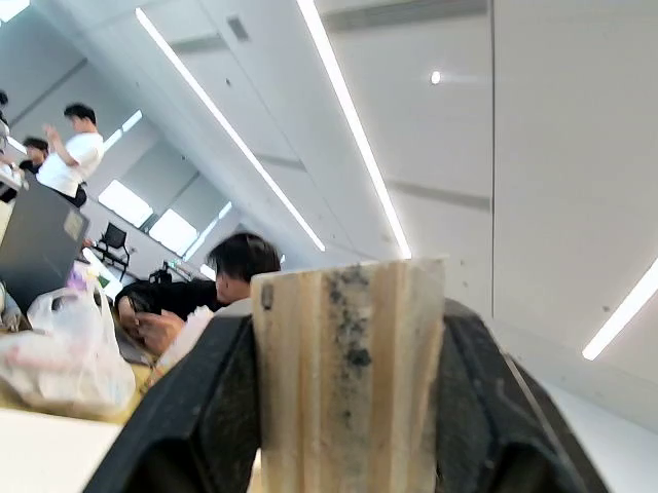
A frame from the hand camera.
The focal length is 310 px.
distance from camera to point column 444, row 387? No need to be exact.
Looks like 0.07 m.
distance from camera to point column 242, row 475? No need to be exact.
Looks like 0.07 m.
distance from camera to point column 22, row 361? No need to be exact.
Looks like 0.39 m.
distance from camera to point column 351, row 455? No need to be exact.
Looks like 0.07 m.
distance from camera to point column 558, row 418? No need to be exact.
Looks like 0.05 m.
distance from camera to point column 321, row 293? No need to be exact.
Looks like 0.07 m.
